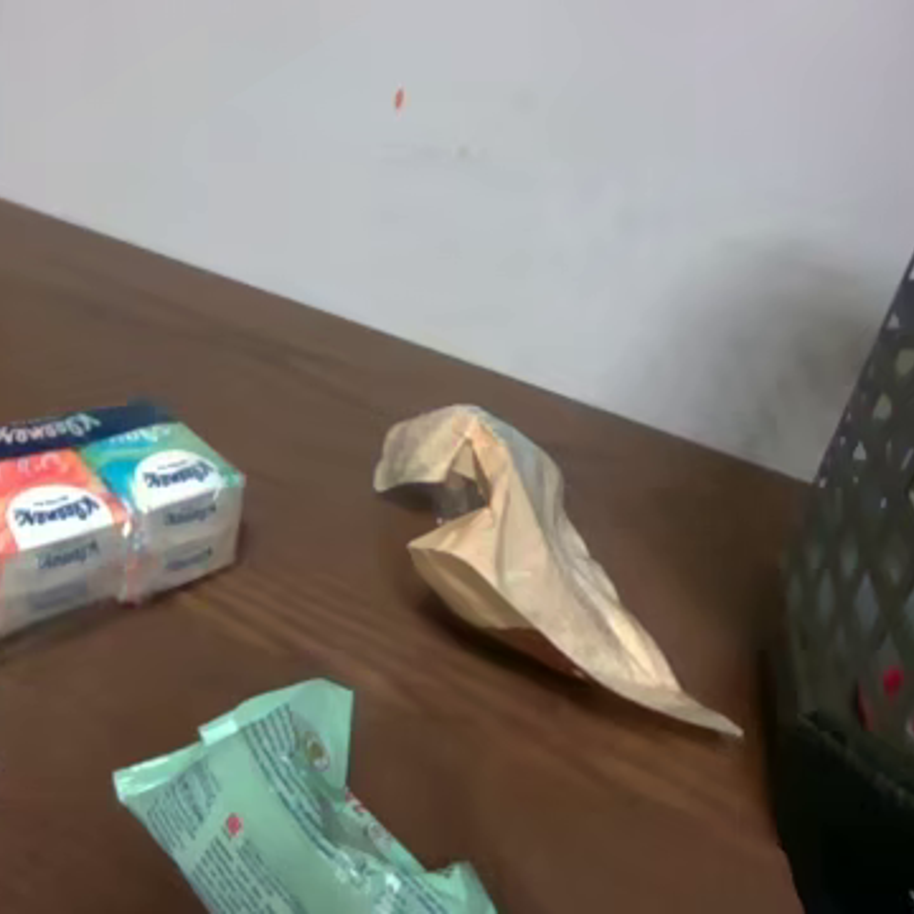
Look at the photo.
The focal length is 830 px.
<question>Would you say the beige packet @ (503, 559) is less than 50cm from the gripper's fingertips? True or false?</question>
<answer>true</answer>
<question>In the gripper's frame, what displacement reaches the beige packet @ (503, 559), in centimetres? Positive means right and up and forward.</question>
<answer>(5, -12, 22)</answer>
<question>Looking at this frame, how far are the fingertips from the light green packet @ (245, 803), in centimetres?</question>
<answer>16</answer>
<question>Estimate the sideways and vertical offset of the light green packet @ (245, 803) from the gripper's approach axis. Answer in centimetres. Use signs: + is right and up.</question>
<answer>(-4, -12)</answer>
